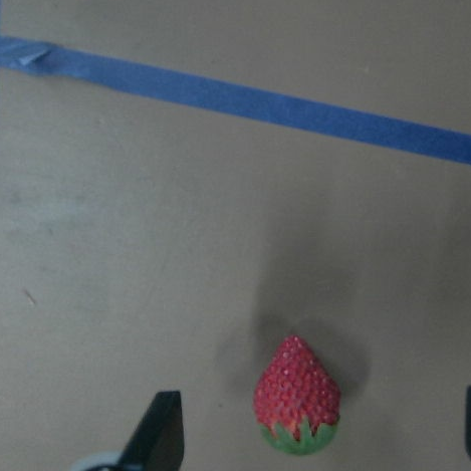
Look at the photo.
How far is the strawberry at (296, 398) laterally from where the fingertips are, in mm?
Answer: left: 8 millimeters
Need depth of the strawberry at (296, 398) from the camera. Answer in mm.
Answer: 158 millimeters
